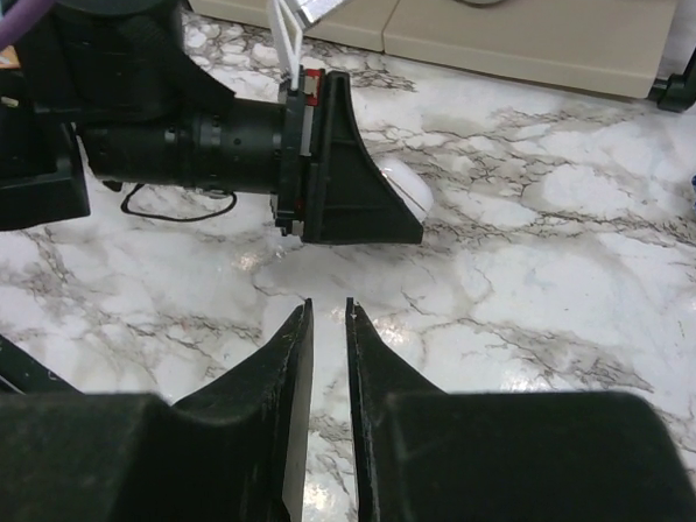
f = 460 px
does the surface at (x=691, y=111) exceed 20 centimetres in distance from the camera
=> yep
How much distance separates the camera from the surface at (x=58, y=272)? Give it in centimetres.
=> roughly 43.3 centimetres
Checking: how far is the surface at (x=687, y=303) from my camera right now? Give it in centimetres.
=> roughly 32.2 centimetres
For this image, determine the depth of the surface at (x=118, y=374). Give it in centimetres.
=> roughly 38.6 centimetres
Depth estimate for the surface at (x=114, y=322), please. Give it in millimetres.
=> roughly 404 millimetres
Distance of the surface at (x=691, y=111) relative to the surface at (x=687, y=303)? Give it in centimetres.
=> roughly 16.4 centimetres
